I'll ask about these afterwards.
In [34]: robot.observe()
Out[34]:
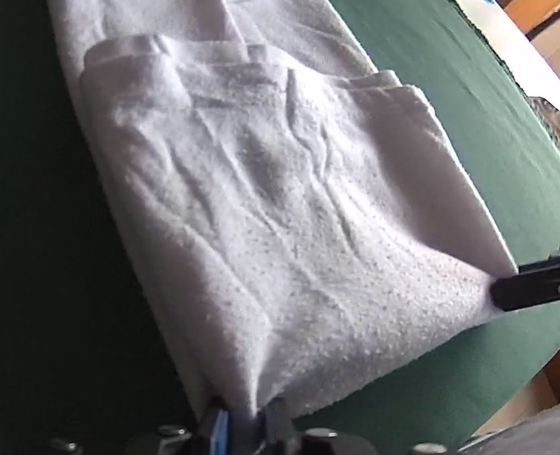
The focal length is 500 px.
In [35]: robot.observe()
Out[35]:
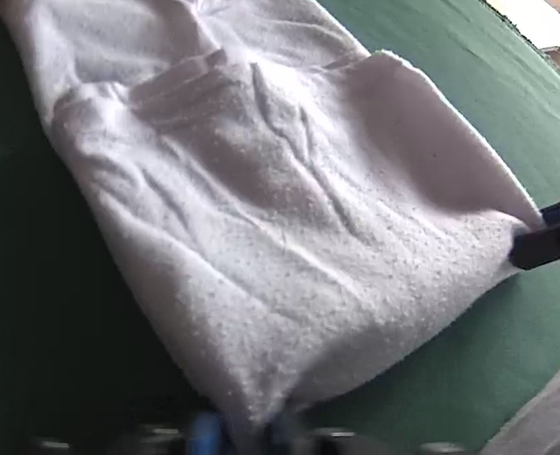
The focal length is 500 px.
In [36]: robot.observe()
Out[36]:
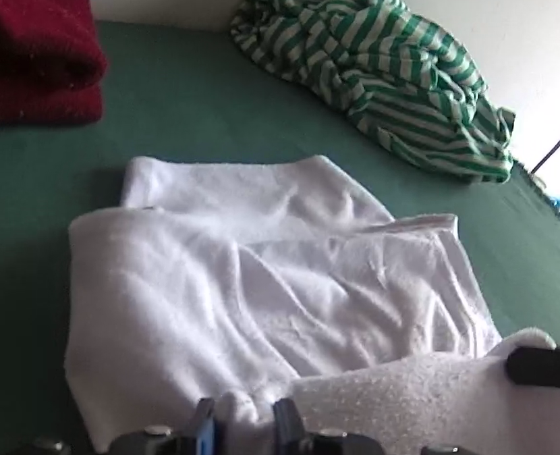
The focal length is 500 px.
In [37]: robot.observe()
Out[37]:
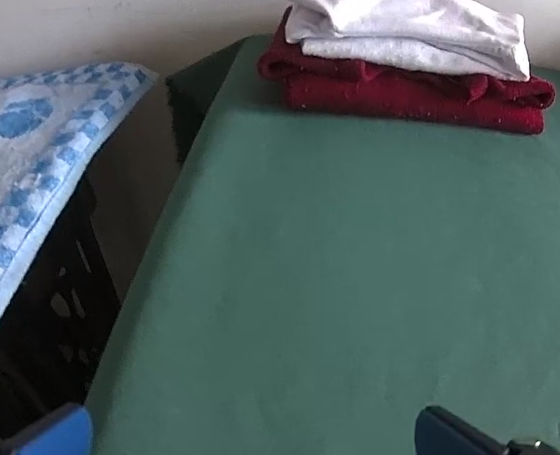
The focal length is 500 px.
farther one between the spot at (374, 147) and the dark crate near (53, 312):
The dark crate near (53, 312).
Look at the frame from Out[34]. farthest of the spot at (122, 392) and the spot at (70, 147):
The spot at (70, 147).
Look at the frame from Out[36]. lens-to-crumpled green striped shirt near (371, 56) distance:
42 centimetres.
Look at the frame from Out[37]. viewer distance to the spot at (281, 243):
33 centimetres.
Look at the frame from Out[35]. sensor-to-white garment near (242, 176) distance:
19 centimetres.
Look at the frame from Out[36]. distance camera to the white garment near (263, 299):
21 centimetres.
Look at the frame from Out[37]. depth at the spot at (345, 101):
44 centimetres.
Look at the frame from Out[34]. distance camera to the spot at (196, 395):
14 centimetres.
